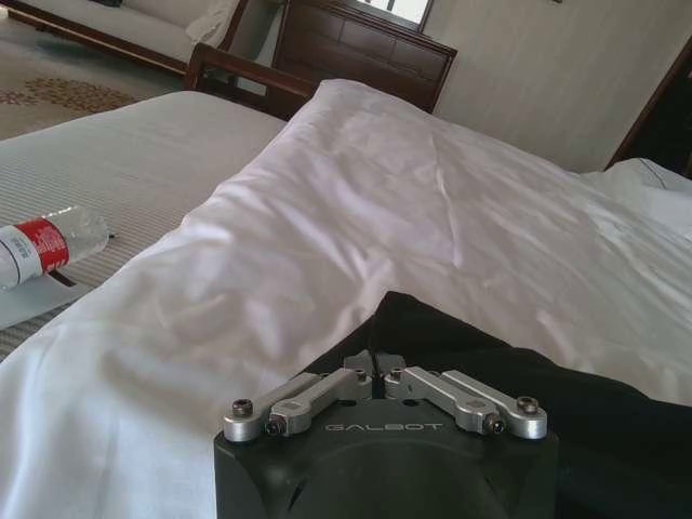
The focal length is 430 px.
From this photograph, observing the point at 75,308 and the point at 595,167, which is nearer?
the point at 75,308

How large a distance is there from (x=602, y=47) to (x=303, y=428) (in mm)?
3884

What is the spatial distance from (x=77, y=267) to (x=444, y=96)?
3290mm

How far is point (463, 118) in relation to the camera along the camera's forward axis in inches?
134.00

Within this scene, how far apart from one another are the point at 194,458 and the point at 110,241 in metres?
0.50

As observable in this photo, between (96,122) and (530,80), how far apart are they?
319.5 centimetres

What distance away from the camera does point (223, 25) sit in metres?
2.57

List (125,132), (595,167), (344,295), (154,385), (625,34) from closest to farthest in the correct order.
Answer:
(154,385)
(344,295)
(125,132)
(625,34)
(595,167)

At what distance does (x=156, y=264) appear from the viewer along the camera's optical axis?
33.5 cm

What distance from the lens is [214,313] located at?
0.30m

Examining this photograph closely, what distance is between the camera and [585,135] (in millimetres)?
3384

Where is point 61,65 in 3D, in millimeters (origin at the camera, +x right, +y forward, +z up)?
(-1816, 2673, 1266)

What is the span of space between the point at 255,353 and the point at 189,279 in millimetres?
87

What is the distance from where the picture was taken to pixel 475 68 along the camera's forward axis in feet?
10.61

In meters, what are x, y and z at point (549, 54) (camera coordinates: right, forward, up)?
(1.498, 3.147, 1.569)

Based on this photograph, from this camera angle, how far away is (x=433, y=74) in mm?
2858

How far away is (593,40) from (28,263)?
3755mm

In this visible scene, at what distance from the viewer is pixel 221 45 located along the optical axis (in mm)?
2626

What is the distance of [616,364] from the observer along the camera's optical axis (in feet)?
1.41

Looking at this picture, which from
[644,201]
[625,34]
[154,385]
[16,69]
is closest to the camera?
[154,385]

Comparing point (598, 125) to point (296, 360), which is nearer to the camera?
point (296, 360)

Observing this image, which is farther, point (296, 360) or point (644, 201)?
point (644, 201)

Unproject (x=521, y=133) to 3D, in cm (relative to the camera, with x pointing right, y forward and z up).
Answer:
(139.5, 341.8, 106.2)
